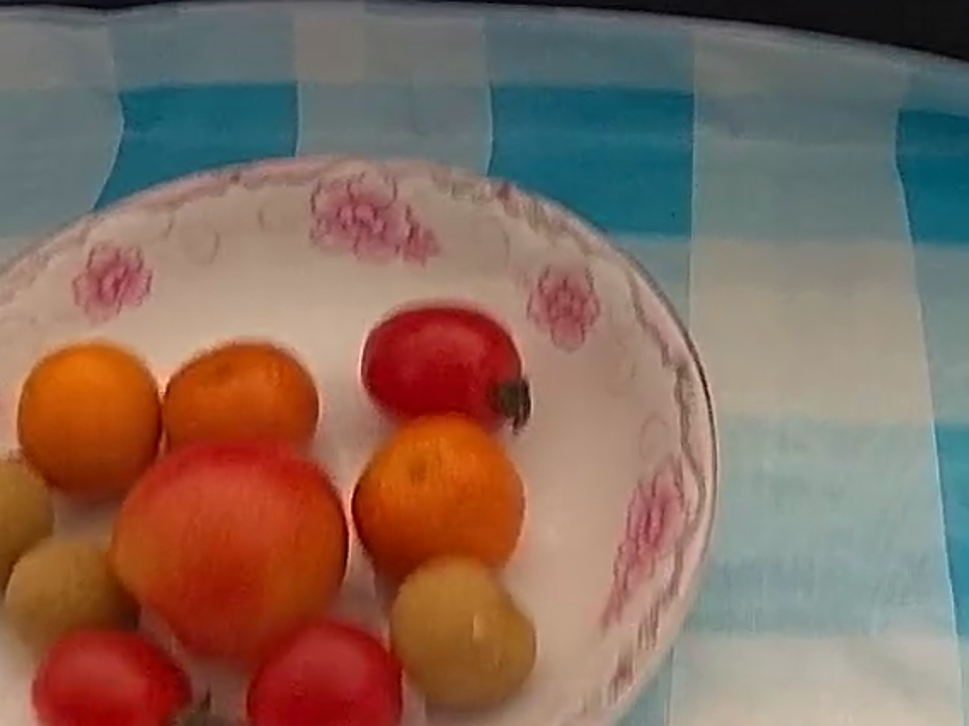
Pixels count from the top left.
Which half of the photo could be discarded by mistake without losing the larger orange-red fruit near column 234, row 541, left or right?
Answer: right
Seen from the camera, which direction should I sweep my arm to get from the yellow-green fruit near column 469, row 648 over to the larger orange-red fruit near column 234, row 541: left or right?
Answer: left
